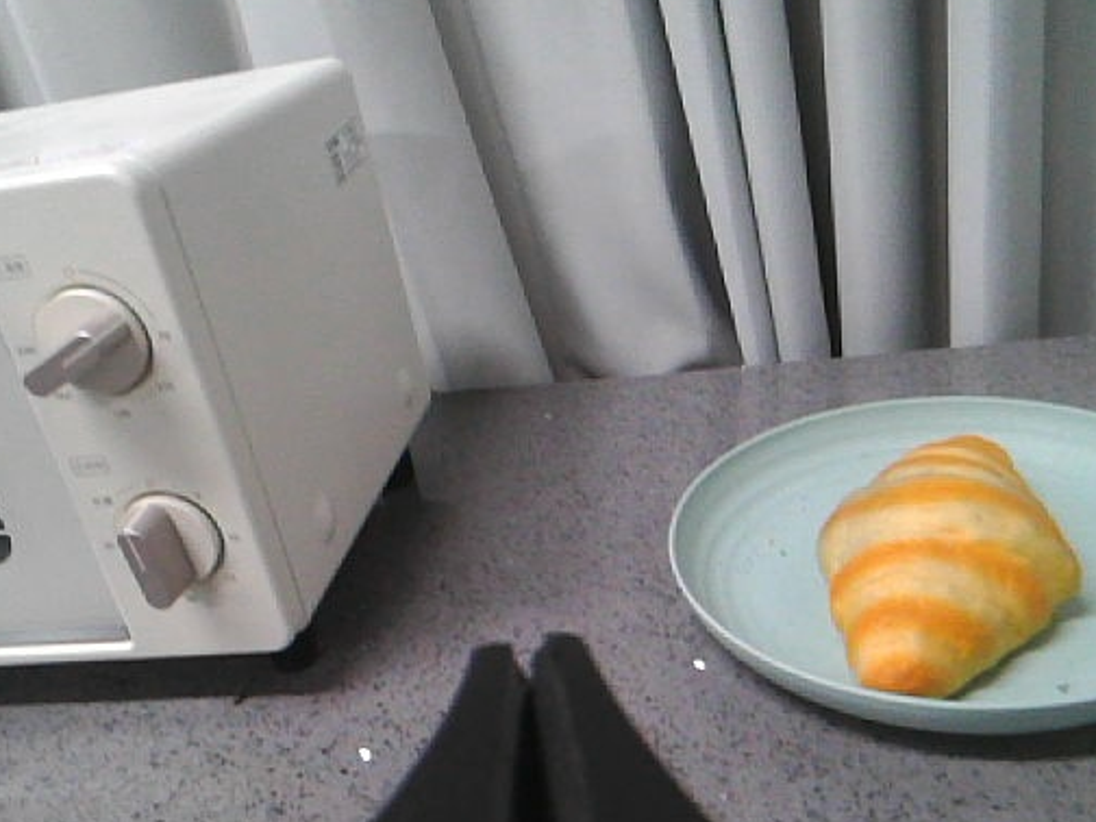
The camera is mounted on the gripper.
[request] Planning a pinch grasp on the bread: how wide is it? Answer in cm.
[reply] 7.9cm.
